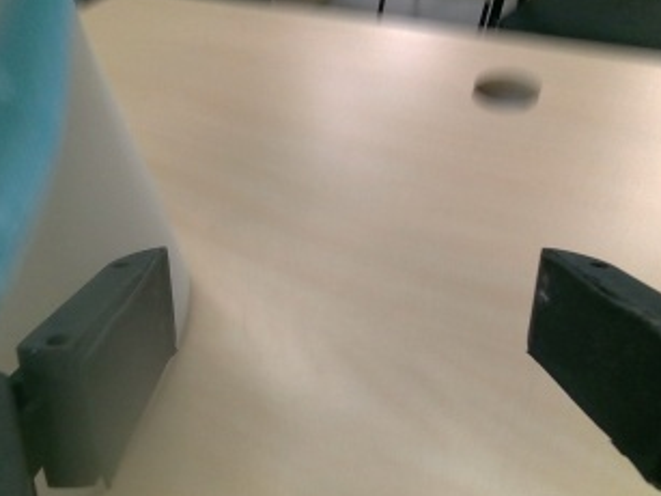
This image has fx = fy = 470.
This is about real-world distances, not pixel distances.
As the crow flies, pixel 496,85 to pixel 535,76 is 3.2 cm.
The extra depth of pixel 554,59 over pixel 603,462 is 18.4 cm.
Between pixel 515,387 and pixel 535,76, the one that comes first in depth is pixel 515,387.
